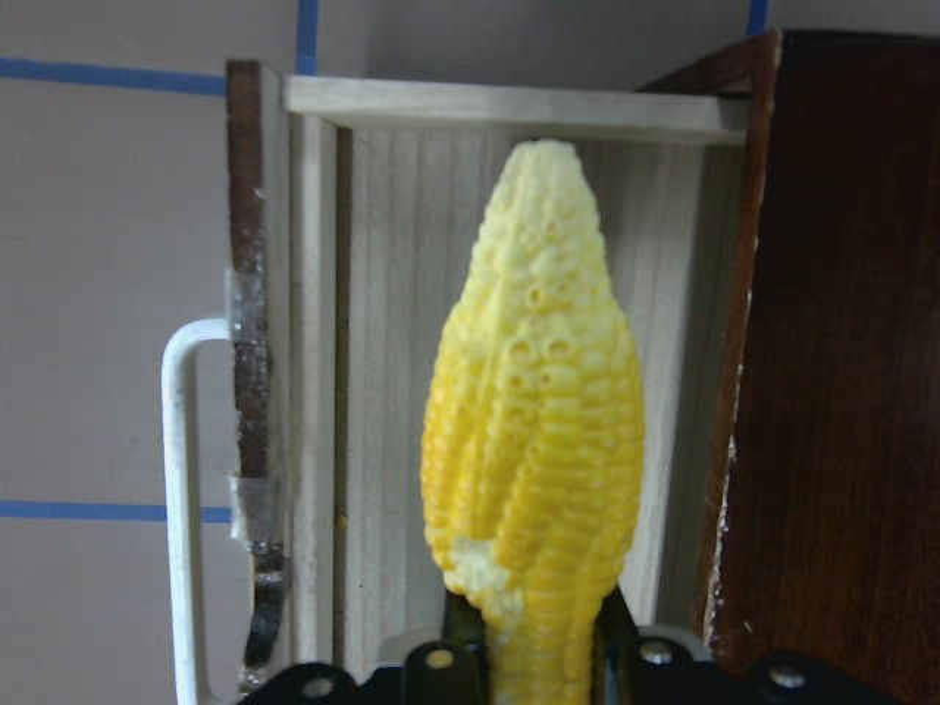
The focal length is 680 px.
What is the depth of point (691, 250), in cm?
25.0
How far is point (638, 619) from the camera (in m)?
0.27
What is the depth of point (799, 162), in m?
0.18
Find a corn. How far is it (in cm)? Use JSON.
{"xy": [533, 417], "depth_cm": 11.6}
